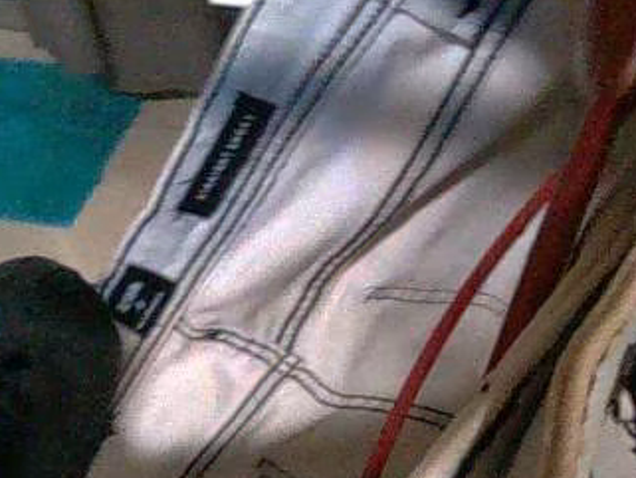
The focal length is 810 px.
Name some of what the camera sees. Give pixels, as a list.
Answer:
- red hanger (613,108)

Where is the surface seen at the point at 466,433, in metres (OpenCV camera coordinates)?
(0.016, 0.022, 0.088)

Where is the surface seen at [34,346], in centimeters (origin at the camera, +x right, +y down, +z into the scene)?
(-2.9, 1.1, 8.0)

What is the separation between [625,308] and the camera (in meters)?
0.085

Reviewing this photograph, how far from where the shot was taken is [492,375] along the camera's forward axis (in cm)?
8.7

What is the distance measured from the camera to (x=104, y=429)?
0.089 m

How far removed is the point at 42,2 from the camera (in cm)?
100.9

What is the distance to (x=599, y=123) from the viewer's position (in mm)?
93

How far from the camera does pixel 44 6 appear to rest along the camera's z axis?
1.012m

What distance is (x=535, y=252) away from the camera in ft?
0.314

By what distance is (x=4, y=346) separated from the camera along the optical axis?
0.077 meters
